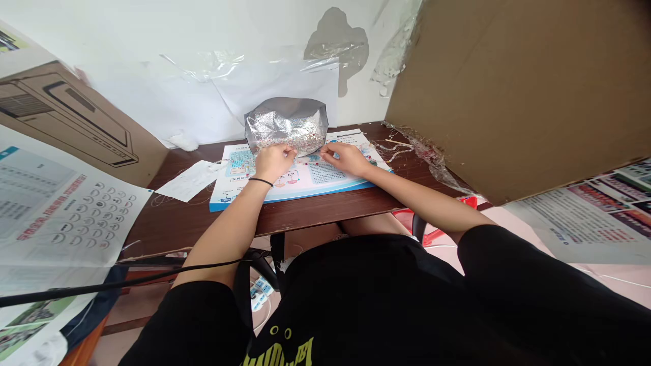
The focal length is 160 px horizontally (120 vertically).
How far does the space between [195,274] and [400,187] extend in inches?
14.23

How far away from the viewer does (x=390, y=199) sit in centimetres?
34.0

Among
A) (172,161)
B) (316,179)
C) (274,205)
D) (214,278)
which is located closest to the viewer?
(214,278)

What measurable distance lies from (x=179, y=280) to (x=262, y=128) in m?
0.43

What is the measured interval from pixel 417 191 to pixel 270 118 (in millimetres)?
415

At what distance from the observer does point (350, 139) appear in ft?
1.60

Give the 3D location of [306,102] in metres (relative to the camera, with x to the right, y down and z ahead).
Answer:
(-0.042, -0.261, 0.391)

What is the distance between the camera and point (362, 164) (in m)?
0.32

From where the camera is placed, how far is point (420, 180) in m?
0.37

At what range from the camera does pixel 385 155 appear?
43.0 centimetres

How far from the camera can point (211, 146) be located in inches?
20.25

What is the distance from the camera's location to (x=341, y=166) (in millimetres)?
332

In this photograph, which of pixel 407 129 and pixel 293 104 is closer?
pixel 293 104

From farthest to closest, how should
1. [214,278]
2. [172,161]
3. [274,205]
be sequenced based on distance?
[172,161] > [274,205] > [214,278]

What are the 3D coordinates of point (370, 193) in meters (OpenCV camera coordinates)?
(0.103, 0.027, 0.355)

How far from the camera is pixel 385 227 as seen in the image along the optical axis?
45.7 centimetres

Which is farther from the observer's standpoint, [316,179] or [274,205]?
[316,179]

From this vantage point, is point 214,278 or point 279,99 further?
point 279,99

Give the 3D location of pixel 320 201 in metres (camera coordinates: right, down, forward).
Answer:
(-0.006, 0.050, 0.345)

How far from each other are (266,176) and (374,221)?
344 millimetres

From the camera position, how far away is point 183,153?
490mm

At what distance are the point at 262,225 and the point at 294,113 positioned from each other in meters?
0.37

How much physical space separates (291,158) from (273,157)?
48 millimetres
